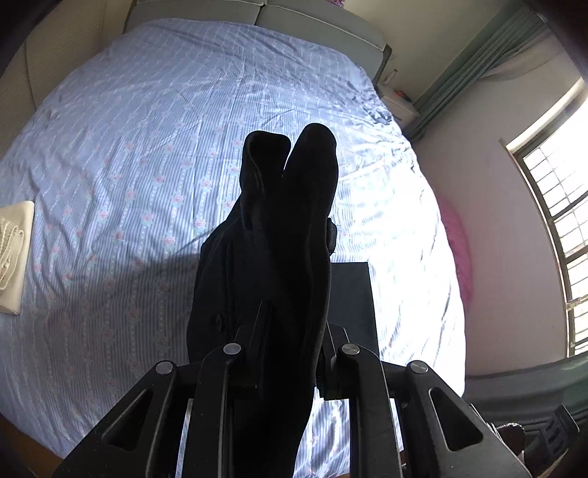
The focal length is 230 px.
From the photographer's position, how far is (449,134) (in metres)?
1.28

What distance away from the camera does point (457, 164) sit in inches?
49.14

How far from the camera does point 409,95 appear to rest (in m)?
1.50

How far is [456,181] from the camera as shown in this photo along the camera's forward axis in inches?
50.05

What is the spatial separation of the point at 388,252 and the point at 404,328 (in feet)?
0.62

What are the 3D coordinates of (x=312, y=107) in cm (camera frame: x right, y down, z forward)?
(6.9, -46.9, 64.8)

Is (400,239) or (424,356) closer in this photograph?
(424,356)

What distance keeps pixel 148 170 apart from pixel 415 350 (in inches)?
28.01

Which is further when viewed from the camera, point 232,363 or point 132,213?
point 132,213

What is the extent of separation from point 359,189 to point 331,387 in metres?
0.56

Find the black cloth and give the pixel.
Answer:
[286,220]

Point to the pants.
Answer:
(282, 263)

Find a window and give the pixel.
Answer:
(555, 206)

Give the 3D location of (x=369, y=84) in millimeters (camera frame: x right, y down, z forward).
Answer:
(451, -940, 992)

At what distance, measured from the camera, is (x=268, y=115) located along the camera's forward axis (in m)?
0.55

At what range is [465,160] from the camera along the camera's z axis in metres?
1.17

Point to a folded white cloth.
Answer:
(13,253)

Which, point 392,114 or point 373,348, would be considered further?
point 392,114

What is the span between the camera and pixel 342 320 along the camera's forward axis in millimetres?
400

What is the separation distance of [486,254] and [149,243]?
1649 mm

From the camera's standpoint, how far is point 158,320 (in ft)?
0.95
